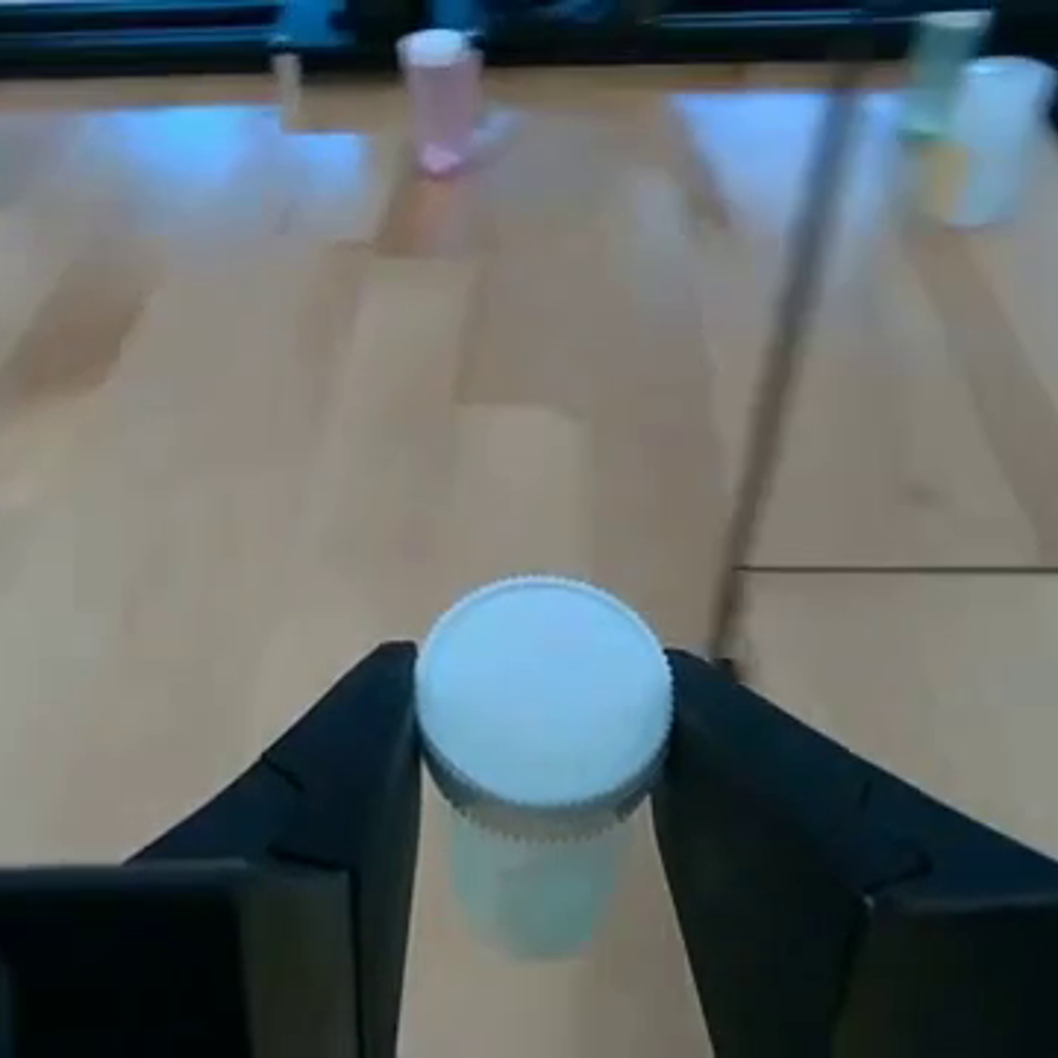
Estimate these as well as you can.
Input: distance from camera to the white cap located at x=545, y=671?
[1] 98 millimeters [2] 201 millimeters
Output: [1]
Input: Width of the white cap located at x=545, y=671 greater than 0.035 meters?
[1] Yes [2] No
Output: [2]
